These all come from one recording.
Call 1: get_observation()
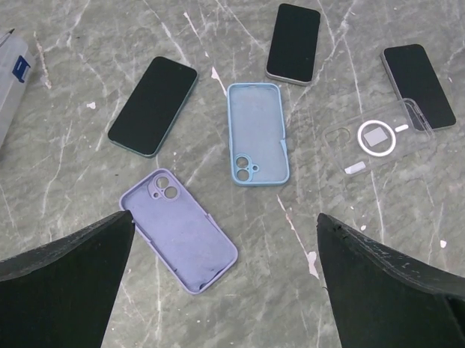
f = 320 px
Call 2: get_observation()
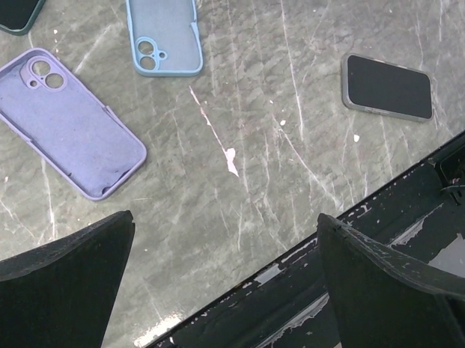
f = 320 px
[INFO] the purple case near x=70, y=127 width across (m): 0.08
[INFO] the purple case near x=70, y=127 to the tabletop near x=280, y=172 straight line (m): 0.23
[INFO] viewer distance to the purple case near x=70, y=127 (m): 0.32
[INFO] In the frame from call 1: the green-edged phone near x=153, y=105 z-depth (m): 0.44
